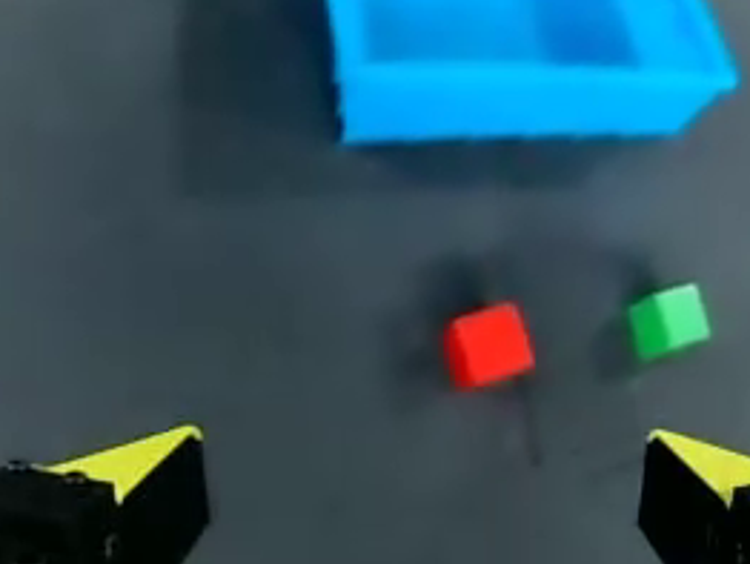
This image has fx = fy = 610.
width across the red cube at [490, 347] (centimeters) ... 3.8
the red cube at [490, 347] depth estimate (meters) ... 0.268
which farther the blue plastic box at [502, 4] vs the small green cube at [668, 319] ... blue plastic box
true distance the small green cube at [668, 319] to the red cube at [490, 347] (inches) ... 4.0
